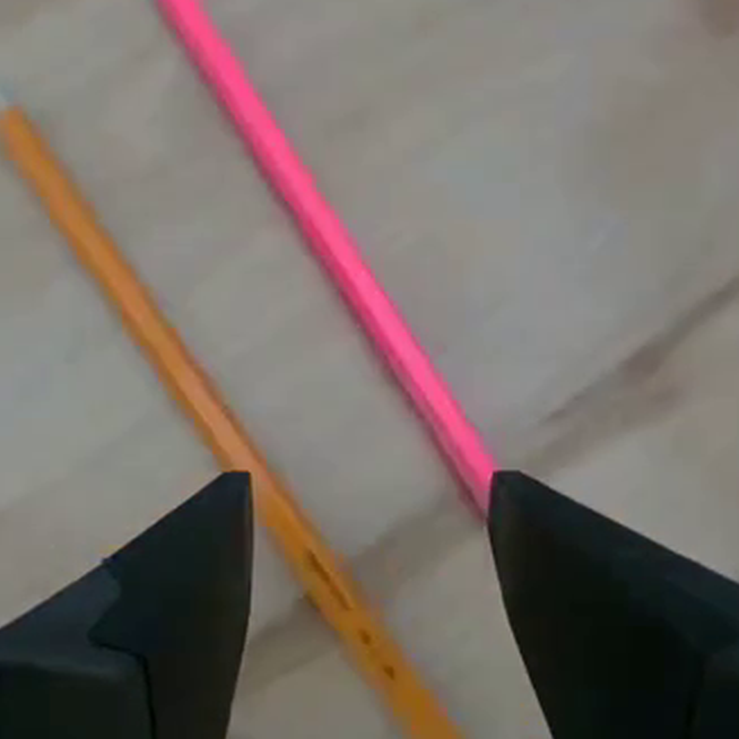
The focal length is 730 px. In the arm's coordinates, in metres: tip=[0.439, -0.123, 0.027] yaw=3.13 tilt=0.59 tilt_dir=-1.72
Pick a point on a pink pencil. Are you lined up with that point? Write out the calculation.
Pink pencil: pixel (322, 222)
Going straight down, the gripper lands at: (348, 516)
Gap right in the picture: about -0.005 m
Gap up in the picture: about 0.059 m
Picture right, in the arm's axes = (cos(yaw), sin(yaw)) = (cos(3.13), sin(3.13)) = (-1.000, 0.012)
Picture up, in the arm's axes = (-sin(yaw), cos(yaw)) = (-0.012, -1.000)
Move = gap right * picture right + gap up * picture up = -0.005 * (-1.000, 0.012) + 0.059 * (-0.012, -1.000) = (0.004, -0.059) m
Target = tip + move = (0.439, -0.123) + (0.004, -0.059) = (0.443, -0.182) m
Length of the move = sqrt(0.004^2 + (-0.059)^2) = 0.059 m
Lined up (within 0.02 m)? 0.059 >= 0.02, so no
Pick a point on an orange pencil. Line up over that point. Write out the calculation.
Orange pencil: pixel (190, 396)
Going straight down, the gripper lands at: (348, 516)
Gap right in the picture: about -0.030 m
Gap up in the picture: about 0.023 m
Picture right, in the arm's axes = (cos(yaw), sin(yaw)) = (cos(3.13), sin(3.13)) = (-1.000, 0.012)
Picture up, in the arm's axes = (-sin(yaw), cos(yaw)) = (-0.012, -1.000)
Move = gap right * picture right + gap up * picture up = -0.030 * (-1.000, 0.012) + 0.023 * (-0.012, -1.000) = (0.030, -0.023) m
Target = tip + move = (0.439, -0.123) + (0.030, -0.023) = (0.469, -0.146) m
Length of the move = sqrt(0.030^2 + (-0.023)^2) = 0.038 m
Lined up before moving (within 0.02 m)? 0.038 >= 0.02, so no
